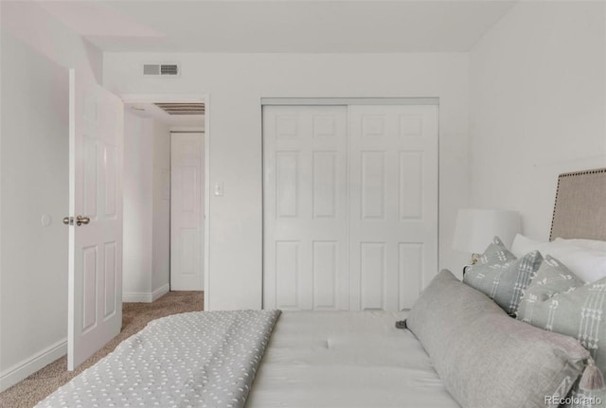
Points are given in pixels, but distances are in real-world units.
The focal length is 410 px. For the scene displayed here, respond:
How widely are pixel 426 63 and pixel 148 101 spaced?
8.12 feet

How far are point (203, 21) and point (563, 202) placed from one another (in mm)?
2590

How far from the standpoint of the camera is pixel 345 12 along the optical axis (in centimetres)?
283

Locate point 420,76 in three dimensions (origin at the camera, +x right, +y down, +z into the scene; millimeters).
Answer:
(1035, -1122, 3588)

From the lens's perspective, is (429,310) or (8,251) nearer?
(429,310)

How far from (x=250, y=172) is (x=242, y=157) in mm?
149

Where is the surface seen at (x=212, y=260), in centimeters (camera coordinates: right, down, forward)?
(-79, 50, 359)

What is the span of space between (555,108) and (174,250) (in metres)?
4.50

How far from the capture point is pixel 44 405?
1.06 m

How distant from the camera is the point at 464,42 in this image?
334 cm

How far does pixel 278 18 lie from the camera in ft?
9.53

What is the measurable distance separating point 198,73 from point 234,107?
1.43 feet

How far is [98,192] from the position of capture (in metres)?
3.06

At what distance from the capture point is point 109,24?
119 inches

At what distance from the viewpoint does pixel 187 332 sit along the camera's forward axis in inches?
67.1

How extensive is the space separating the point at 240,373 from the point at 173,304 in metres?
3.60

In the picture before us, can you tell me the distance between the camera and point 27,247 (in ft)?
8.68

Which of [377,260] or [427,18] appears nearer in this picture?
[427,18]

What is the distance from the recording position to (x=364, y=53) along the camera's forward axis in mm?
3562

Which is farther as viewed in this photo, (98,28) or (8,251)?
(98,28)

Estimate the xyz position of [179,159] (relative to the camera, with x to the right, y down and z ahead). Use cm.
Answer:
(-162, -58, 535)

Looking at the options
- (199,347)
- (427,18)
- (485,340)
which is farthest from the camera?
(427,18)

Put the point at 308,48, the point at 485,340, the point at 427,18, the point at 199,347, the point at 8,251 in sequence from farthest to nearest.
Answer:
the point at 308,48 → the point at 427,18 → the point at 8,251 → the point at 199,347 → the point at 485,340
